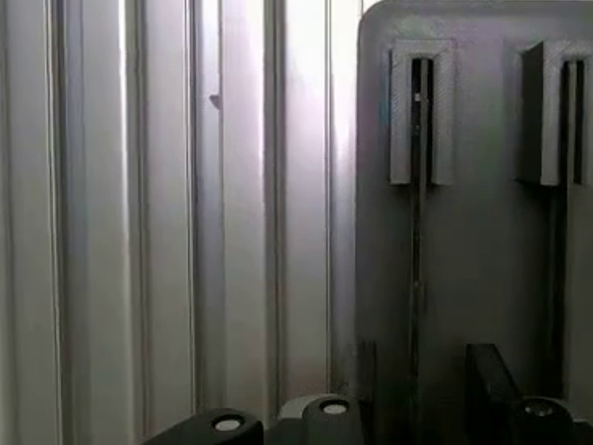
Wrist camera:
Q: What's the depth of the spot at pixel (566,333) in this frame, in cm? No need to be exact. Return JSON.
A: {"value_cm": 17}
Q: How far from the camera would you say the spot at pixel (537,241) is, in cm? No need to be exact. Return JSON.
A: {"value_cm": 17}
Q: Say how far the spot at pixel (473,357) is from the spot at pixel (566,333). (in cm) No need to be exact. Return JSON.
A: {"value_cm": 4}
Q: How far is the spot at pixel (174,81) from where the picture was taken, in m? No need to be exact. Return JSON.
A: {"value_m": 0.19}
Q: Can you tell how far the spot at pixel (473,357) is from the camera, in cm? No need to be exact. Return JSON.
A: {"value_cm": 15}
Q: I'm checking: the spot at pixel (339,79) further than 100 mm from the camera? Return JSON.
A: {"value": true}
